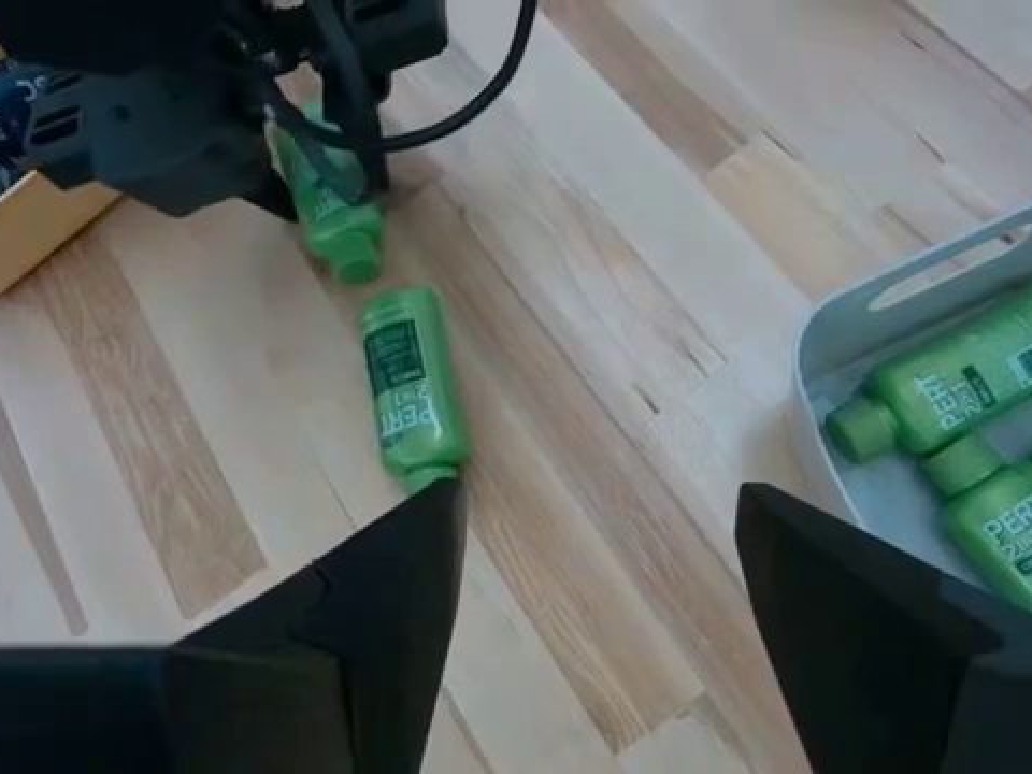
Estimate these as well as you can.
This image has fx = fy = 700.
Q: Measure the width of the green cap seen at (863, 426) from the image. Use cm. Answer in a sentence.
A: The green cap seen at (863, 426) has a width of 2.2 cm.
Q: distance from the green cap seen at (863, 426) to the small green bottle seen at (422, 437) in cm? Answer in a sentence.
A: The distance separating the green cap seen at (863, 426) and the small green bottle seen at (422, 437) is roughly 17.2 cm.
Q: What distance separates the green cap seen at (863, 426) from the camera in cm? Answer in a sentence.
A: The camera is separated from the green cap seen at (863, 426) by 26.1 cm.
